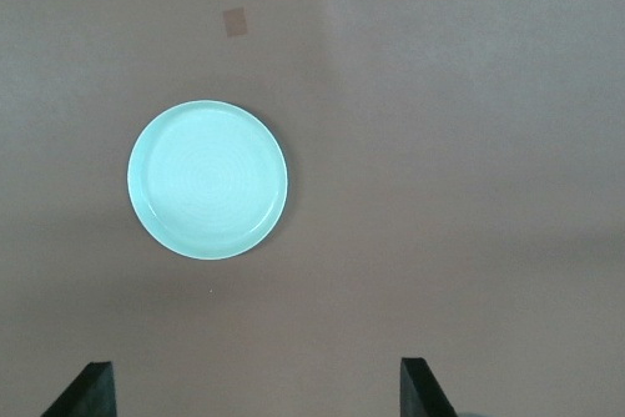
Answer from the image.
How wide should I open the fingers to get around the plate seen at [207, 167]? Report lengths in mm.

It's about 186 millimeters across.

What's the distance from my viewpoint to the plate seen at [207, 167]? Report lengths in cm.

That's 56.8 centimeters.

